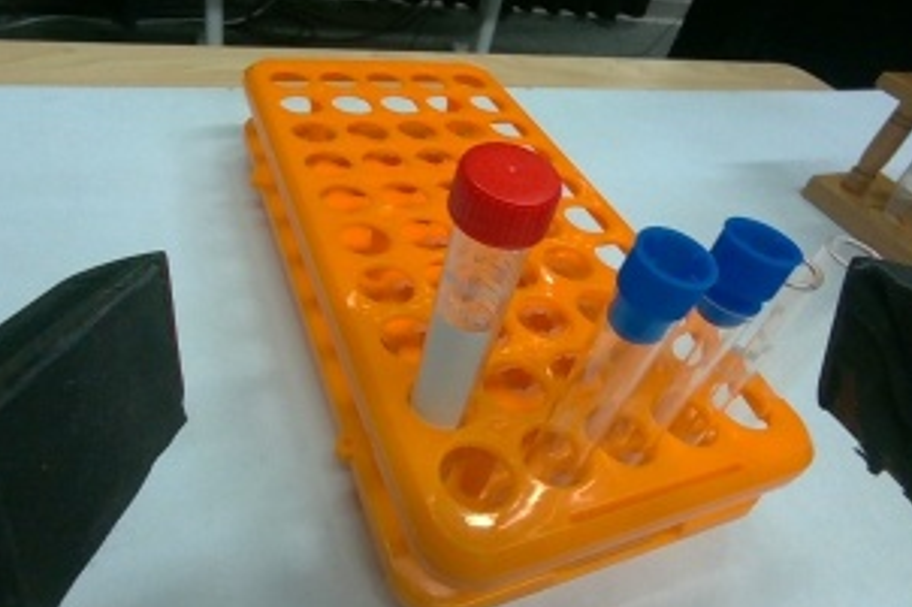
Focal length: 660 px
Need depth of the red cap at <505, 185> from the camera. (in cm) Looks like 12.2 centimeters.
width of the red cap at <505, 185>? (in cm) Maybe 1.9 centimeters.
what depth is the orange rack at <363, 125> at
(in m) It's roughly 0.276 meters from the lens.
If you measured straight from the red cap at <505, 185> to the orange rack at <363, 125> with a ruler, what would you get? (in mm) It's about 165 millimeters.
